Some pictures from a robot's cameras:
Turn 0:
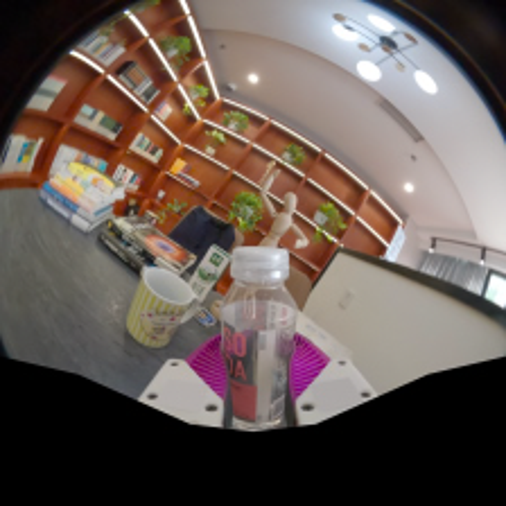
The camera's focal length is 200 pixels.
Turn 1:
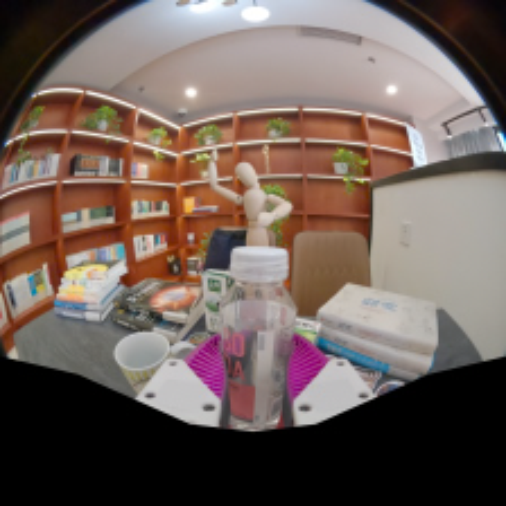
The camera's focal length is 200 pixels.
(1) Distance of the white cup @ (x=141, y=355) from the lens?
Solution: 22 cm
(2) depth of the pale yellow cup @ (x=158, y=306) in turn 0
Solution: 21 cm
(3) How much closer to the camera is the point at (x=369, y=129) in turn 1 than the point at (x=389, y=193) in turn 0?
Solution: 36 cm
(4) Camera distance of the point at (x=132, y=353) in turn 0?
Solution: 20 cm
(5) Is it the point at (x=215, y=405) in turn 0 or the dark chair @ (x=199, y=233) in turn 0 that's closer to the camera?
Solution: the point at (x=215, y=405) in turn 0
